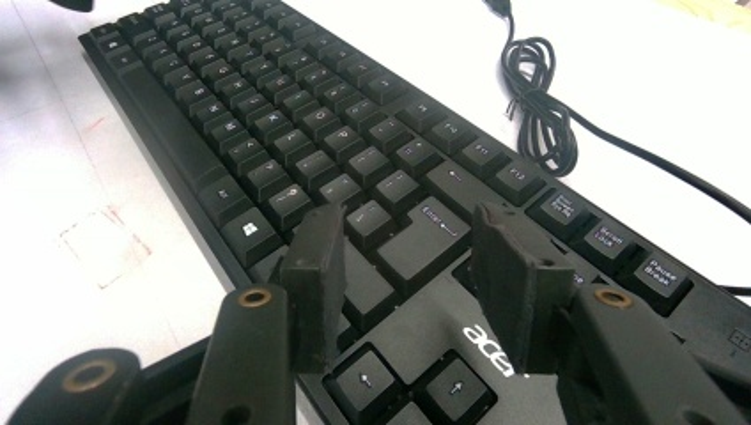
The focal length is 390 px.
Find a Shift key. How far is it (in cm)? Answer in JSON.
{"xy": [431, 243], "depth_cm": 14.1}
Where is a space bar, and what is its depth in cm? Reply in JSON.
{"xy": [197, 163], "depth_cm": 17.5}
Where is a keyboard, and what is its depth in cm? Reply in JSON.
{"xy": [282, 126], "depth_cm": 18.5}
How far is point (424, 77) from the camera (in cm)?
24.3
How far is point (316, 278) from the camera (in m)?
0.072
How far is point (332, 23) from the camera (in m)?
0.286
